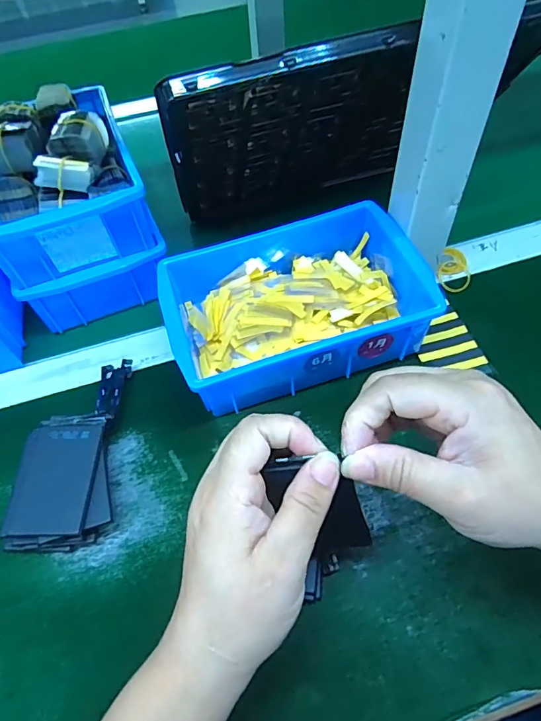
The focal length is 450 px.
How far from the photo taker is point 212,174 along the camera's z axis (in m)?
0.429

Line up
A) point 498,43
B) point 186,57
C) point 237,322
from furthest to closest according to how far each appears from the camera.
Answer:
point 186,57
point 237,322
point 498,43

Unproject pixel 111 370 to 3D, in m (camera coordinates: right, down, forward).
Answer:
(-0.138, 0.009, 0.392)

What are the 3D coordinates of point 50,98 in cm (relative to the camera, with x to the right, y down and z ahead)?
(-20.2, -24.0, 41.4)

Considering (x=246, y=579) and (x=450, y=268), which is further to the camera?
(x=450, y=268)

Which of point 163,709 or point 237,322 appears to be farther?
point 237,322

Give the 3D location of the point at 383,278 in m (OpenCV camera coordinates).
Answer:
(0.097, -0.070, 0.386)

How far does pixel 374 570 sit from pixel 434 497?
126 millimetres

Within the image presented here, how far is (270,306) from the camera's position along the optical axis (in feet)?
1.240

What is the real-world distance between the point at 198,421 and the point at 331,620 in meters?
0.171

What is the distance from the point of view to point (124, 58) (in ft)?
2.809

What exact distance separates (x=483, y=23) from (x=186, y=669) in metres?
0.356

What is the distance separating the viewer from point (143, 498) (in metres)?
0.328

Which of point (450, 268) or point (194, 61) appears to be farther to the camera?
point (194, 61)

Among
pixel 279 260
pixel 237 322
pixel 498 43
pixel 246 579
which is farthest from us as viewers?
pixel 279 260

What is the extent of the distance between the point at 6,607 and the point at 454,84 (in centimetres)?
43.2

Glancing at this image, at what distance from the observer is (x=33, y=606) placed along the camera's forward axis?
0.956 ft

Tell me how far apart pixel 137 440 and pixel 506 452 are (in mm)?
267

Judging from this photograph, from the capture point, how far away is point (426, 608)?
276 mm

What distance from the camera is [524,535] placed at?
19.2cm

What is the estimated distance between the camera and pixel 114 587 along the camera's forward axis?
0.976 ft

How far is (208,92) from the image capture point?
279 millimetres

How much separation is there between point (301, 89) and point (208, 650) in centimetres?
33.9
